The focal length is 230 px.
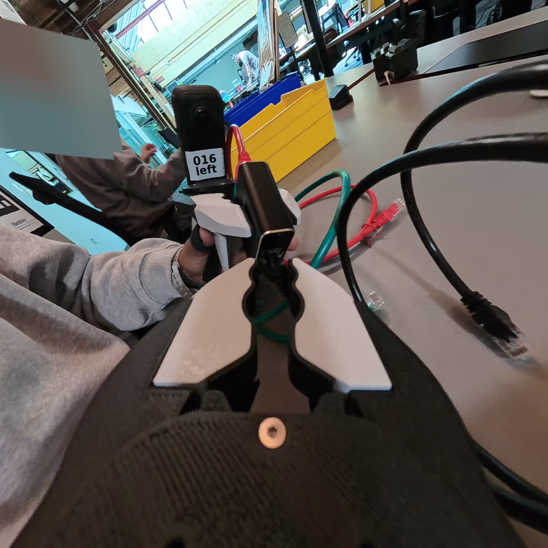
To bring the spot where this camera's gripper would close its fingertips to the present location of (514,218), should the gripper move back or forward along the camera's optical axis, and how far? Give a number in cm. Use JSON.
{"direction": "forward", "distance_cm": 3.2}

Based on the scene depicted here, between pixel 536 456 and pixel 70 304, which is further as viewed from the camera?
pixel 70 304

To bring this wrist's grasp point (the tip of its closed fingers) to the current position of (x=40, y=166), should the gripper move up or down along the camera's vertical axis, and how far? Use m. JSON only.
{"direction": "up", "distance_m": 1.660}

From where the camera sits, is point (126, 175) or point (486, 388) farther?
point (126, 175)

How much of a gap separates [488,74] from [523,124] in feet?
0.606

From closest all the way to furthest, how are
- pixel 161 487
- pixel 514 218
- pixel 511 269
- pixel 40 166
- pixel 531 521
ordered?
pixel 161 487 → pixel 531 521 → pixel 511 269 → pixel 514 218 → pixel 40 166

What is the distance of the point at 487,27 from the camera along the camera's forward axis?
0.463m

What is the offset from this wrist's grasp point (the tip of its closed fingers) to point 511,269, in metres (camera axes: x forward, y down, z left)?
(0.010, 0.004, -0.161)

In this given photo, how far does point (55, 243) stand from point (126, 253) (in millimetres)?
89

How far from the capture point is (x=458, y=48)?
46.7 cm

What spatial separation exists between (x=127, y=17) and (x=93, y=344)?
7158 millimetres

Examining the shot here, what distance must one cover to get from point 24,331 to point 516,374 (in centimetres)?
43.5

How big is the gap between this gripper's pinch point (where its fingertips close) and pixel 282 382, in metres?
0.104

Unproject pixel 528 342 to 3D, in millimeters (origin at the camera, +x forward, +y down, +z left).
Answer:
(124, 37, -138)

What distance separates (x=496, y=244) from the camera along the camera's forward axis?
0.171 metres

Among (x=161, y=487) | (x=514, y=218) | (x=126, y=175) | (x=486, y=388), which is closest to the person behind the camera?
(x=161, y=487)

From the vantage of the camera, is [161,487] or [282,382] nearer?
[161,487]

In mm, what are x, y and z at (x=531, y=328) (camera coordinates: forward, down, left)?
(131, 31, -146)

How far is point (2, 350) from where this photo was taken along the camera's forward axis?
21.2 centimetres

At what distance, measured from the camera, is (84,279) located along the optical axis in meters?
0.347

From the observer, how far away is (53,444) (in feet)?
0.647

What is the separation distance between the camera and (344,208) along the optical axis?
121 millimetres

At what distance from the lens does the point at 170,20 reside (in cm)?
472.9

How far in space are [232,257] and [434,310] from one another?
0.175 meters

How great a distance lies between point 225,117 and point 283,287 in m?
1.024

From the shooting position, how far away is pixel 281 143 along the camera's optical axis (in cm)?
44.3

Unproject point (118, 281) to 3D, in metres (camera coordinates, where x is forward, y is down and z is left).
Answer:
(0.333, 0.011, 0.225)
